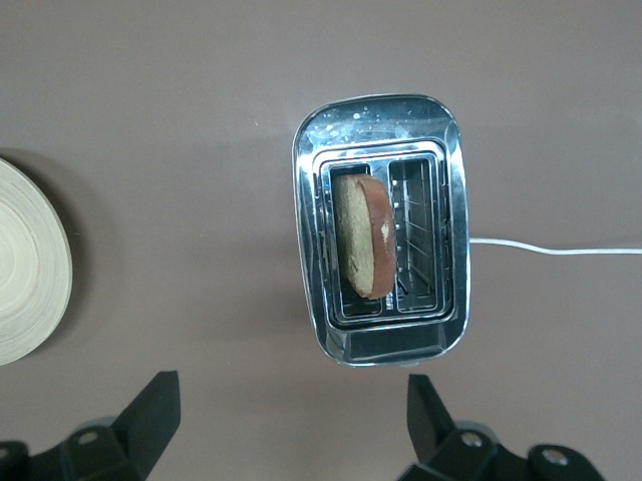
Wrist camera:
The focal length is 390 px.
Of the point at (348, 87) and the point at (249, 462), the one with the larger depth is the point at (249, 462).
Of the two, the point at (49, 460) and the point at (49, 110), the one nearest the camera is the point at (49, 460).
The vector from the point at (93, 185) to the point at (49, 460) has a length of 50.3 cm.
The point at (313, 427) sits 58.1 cm from the camera.
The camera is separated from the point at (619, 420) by 57.8 cm.
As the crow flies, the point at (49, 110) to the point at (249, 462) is 57.5 cm.
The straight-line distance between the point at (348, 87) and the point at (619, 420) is 62.8 cm.
